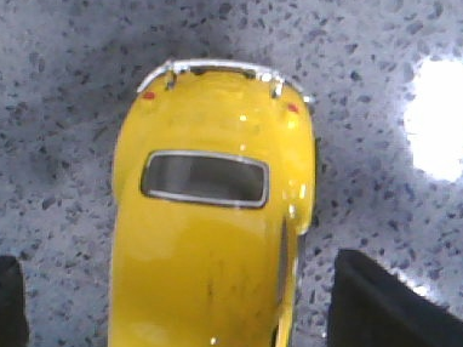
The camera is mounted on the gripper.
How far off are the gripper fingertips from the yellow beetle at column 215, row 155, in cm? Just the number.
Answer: 3.5
